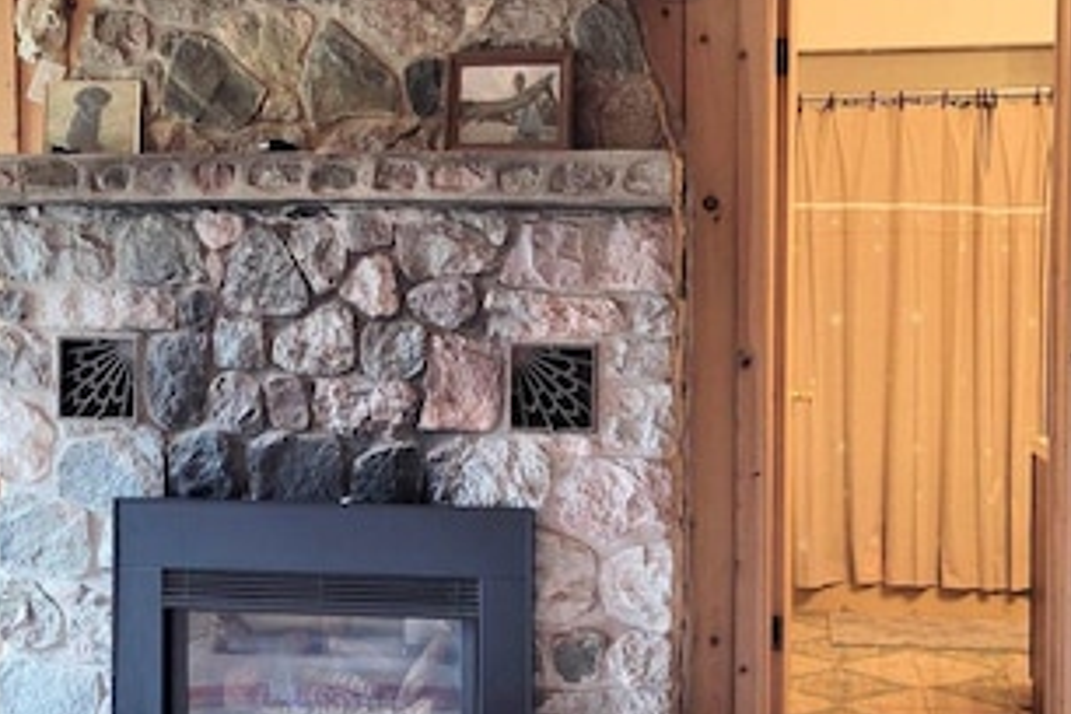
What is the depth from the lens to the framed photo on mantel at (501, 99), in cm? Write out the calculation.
Opposite edges: (446, 97), (574, 97)
Actual span across the line of sight ≈ 29.6 cm
Apparent span = 574 - 446 = 128 px
Focal length ≈ 1290 px
Distance = focal length × actual span / apparent span = 1290 × 29.6 / 128 = 298.3 cm
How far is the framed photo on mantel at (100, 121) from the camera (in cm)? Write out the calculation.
Opposite edges: (44, 116), (143, 116)
Actual span across the line of sight ≈ 24.2 cm
Apparent span = 143 - 44 = 99 px
Distance = focal length × actual span / apparent span = 1290 × 24.2 / 99 = 315.3 cm
